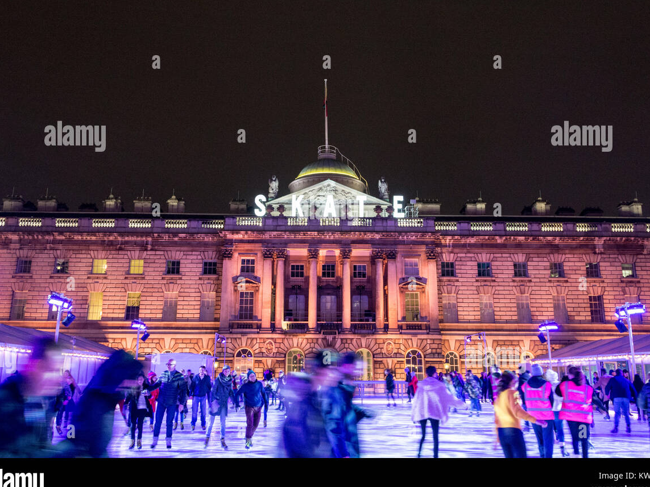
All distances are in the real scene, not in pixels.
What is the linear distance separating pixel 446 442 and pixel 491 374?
1577 centimetres

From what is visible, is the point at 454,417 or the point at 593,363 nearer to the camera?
the point at 454,417

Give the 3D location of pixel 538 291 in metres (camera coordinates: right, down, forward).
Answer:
(20.98, 4.75, 53.90)

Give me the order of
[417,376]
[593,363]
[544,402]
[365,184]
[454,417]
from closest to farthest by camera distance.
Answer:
[544,402] < [454,417] < [593,363] < [417,376] < [365,184]

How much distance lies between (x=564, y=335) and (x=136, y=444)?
46777mm

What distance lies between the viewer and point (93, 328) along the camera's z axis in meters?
52.0

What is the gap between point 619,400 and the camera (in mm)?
19098

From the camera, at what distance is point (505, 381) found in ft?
30.4

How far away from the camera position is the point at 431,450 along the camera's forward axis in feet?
47.2

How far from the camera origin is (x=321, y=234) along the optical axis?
53.2m

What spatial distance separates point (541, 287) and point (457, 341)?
10.1 meters

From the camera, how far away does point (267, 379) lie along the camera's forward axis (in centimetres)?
3243

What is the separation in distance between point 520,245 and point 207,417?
3842cm

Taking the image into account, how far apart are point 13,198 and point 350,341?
4147 cm

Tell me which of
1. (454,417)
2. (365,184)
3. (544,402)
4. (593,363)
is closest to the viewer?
(544,402)

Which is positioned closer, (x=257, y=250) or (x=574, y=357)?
(x=574, y=357)

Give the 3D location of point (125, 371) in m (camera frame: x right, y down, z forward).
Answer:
(-2.45, 1.57, 6.78)

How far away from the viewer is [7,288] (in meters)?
52.8

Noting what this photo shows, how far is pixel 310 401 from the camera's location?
769 cm

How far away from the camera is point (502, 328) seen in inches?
2076

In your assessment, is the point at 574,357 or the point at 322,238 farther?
the point at 322,238
